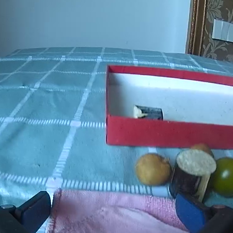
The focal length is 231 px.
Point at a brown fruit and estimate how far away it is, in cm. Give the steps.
Location: (153, 169)
Edges: (153, 153), (153, 186)
Size in the image = 186 - 153 = 33 px
Real size: about 2.8 cm
Distance = focal length * real size / size in the image = 231 * 2.8 / 33 = 19.6 cm
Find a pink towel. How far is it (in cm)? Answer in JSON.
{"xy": [120, 227], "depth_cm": 14.1}
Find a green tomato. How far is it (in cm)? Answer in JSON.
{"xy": [228, 176], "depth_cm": 17.0}
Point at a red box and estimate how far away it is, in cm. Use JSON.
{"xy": [182, 133], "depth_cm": 22.8}
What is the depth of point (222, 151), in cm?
24.3
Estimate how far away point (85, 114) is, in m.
0.301
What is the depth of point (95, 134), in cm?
26.1
